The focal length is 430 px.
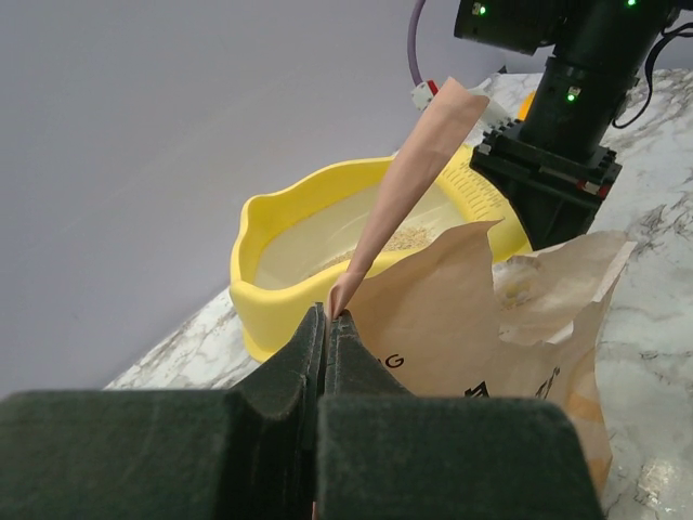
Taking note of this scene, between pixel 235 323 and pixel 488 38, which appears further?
pixel 235 323

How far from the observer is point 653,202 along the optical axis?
478mm

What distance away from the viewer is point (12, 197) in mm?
569

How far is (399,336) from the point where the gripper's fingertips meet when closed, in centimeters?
3.0

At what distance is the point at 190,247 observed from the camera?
2.354ft

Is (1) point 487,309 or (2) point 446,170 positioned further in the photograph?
(2) point 446,170

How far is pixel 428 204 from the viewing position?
629 mm

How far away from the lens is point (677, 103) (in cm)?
58.2

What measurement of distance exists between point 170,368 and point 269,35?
55.1 centimetres

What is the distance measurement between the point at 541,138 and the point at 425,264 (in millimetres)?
199

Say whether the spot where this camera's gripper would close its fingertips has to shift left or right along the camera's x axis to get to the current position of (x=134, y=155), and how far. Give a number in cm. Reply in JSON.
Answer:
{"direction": "left", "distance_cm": 31.5}

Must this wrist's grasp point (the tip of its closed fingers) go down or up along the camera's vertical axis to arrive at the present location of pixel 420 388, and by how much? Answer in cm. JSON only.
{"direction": "down", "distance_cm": 3.1}

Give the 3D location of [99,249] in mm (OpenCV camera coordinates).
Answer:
(-384, -24, 646)

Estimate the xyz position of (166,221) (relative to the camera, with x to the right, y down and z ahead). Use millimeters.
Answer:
(-297, -71, 684)

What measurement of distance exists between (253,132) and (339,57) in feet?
0.672

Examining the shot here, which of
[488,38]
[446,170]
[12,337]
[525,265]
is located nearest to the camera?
[525,265]

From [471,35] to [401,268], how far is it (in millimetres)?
214

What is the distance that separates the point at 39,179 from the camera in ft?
1.898

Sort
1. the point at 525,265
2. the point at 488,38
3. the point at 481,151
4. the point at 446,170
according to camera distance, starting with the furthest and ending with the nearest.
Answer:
the point at 446,170 > the point at 481,151 > the point at 488,38 > the point at 525,265

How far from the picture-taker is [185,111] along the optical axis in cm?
64.6

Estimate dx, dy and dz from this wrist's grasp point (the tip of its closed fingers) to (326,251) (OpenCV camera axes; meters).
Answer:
(-0.030, -0.040, 0.518)

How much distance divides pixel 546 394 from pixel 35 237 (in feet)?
2.222

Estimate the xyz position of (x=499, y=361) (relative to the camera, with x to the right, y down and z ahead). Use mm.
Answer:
(67, 43, 187)

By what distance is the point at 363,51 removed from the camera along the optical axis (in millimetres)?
763

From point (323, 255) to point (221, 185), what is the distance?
0.701ft

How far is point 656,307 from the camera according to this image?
1.278 feet

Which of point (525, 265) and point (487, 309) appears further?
point (525, 265)
